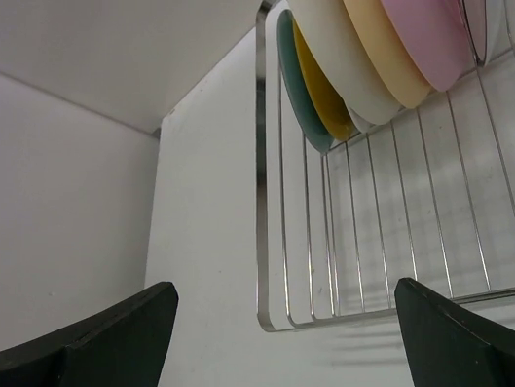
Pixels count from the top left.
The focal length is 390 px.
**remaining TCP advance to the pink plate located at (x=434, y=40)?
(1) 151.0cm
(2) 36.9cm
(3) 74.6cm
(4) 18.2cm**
(4) 18.2cm

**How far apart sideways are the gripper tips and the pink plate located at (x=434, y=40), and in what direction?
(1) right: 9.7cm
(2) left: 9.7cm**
(1) right: 9.7cm

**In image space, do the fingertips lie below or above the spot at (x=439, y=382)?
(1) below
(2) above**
(2) above

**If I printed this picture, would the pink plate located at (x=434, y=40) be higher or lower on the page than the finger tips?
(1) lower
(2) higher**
(2) higher

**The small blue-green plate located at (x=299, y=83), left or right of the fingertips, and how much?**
Right: 0.7cm.

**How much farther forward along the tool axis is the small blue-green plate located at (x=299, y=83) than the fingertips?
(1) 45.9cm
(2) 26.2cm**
(2) 26.2cm

